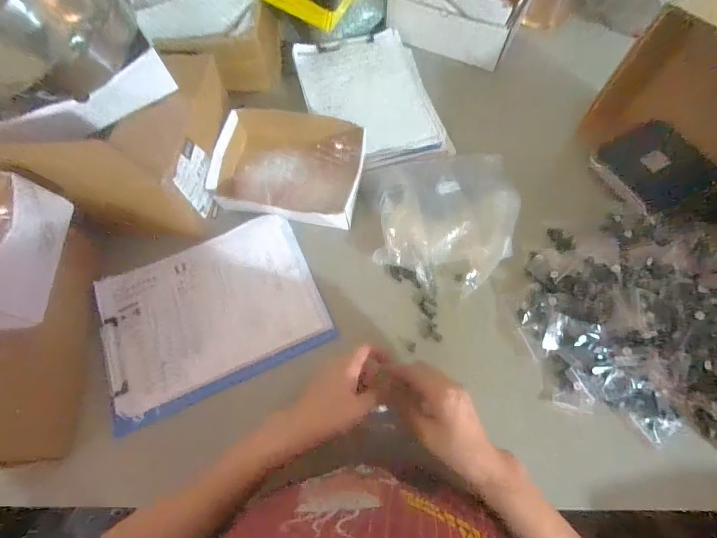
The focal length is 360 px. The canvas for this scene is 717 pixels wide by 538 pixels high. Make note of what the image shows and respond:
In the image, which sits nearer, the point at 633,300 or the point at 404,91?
the point at 633,300

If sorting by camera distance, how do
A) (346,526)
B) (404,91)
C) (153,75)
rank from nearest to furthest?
(346,526), (153,75), (404,91)

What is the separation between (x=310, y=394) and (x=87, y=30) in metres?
0.506

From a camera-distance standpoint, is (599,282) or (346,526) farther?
(599,282)

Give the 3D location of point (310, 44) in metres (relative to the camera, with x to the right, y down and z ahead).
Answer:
(-0.096, -0.452, 0.720)

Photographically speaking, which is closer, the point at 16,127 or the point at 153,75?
the point at 16,127

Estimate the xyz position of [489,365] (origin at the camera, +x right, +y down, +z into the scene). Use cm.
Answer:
(17.9, 13.2, 49.1)

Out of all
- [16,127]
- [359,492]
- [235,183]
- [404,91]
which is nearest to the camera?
[359,492]

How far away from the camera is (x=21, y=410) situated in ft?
1.346

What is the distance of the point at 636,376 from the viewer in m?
0.456

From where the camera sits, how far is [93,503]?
16.55 inches

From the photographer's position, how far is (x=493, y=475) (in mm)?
345

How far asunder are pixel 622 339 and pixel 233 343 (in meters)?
0.519

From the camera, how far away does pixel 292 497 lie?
0.937ft

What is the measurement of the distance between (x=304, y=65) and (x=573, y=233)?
1.887 ft

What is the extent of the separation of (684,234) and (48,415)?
89.3 centimetres

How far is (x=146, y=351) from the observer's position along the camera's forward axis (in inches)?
19.61

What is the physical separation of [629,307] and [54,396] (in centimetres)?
73.5

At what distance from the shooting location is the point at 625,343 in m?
0.462

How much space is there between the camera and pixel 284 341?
50.4 cm

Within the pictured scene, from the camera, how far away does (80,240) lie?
19.77 inches

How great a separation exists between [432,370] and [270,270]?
0.288 m

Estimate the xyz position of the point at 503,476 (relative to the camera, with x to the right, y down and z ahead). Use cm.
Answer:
(14.0, 20.0, 34.5)
